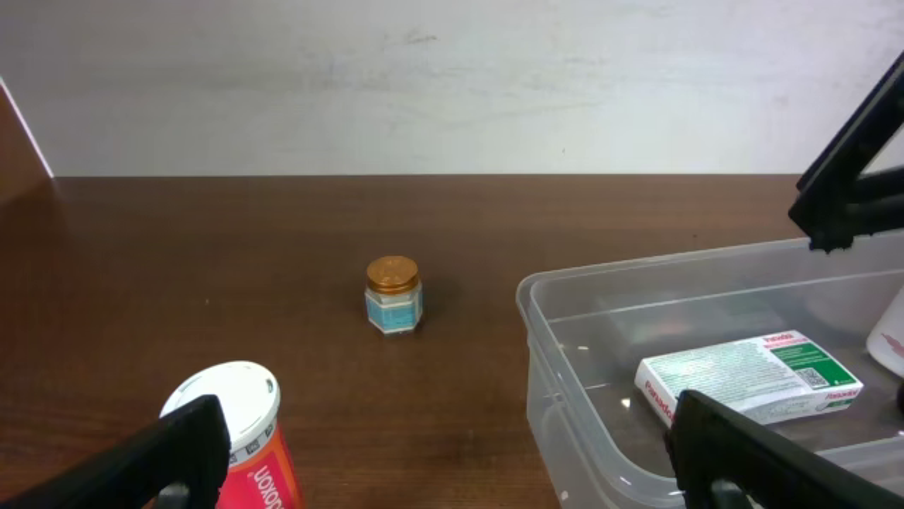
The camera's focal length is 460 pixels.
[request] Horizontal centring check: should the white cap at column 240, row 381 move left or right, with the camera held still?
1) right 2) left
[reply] 1)
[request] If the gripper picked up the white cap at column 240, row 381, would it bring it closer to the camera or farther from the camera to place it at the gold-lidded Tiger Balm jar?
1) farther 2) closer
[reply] 1)
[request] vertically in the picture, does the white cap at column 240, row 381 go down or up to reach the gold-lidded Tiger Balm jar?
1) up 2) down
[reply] 1)
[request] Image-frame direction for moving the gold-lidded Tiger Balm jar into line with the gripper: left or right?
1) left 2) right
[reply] 2)
